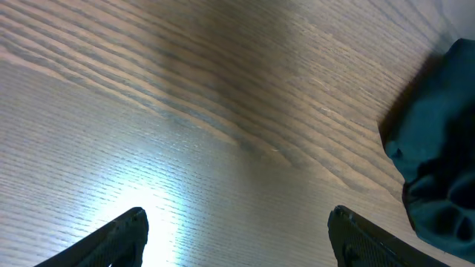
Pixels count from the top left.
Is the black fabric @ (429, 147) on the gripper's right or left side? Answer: right
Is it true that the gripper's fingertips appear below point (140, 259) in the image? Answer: no
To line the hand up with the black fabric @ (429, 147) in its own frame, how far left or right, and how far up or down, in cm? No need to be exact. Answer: 21 right / 5 down
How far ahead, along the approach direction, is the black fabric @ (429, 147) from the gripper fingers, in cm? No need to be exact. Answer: 16
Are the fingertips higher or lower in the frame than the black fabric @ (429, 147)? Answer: lower
